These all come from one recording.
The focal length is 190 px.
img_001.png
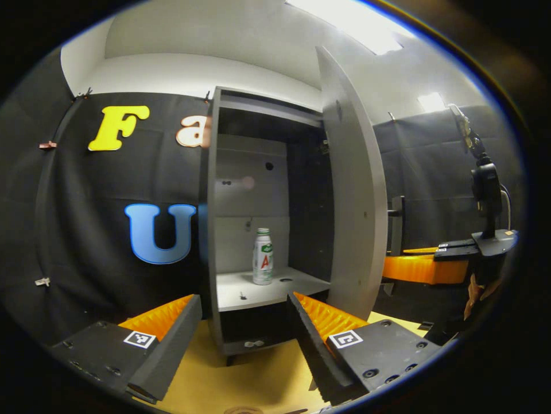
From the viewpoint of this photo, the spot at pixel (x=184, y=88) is 0.811 m away.
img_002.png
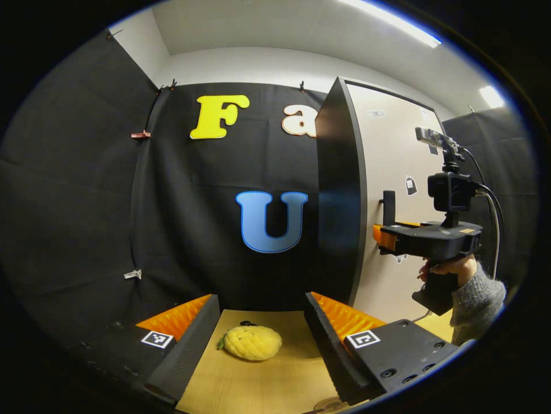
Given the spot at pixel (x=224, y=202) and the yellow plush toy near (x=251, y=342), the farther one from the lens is the spot at pixel (x=224, y=202).
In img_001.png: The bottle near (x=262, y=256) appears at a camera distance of 0.551 m.
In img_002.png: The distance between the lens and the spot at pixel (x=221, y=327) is 0.586 m.
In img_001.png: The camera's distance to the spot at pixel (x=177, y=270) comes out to 0.678 m.
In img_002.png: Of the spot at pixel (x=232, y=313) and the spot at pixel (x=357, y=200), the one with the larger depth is the spot at pixel (x=232, y=313).
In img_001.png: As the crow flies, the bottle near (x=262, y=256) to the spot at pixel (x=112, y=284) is 0.696 m.
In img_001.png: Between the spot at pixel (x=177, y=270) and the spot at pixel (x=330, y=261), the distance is 0.630 m.
